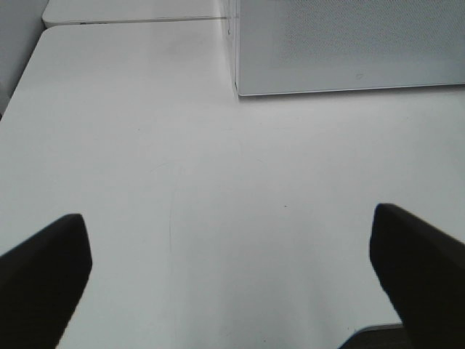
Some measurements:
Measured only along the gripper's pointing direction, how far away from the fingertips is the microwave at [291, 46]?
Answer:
39.2 centimeters.
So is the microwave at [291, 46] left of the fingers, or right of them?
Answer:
Right.
